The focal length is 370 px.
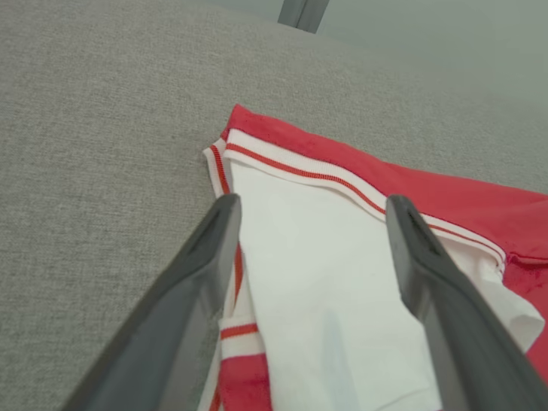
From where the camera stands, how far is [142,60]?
0.245 m

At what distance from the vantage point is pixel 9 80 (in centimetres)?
20.1

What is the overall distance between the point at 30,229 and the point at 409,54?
0.757 meters

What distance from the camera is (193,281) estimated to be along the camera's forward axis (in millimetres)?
77

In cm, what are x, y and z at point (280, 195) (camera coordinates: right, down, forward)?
(0.4, -0.5, 18.7)

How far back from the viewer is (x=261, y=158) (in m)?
0.190

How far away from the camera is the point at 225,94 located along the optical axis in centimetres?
24.7

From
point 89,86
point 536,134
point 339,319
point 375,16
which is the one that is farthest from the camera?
point 375,16

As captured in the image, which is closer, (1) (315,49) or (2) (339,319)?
(2) (339,319)

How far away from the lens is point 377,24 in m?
0.670

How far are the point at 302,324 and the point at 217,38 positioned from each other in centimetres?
24.0

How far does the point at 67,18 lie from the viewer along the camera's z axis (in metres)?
0.252

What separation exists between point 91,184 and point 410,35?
2.327ft

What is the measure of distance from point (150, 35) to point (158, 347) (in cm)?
26.1

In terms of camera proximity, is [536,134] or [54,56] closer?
[54,56]

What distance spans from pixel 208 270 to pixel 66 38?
0.231m

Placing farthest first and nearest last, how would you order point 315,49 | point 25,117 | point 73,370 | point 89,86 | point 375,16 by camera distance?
point 375,16
point 315,49
point 89,86
point 25,117
point 73,370

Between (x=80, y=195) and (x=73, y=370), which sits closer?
(x=73, y=370)

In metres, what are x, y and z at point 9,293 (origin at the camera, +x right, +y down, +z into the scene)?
(-0.098, 0.033, 0.142)

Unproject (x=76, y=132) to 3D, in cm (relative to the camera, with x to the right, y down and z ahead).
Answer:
(-10.1, -3.8, 19.2)

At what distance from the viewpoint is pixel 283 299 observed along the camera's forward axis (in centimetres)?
15.8

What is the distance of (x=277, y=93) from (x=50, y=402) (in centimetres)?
21.8

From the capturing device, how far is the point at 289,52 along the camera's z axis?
0.320m
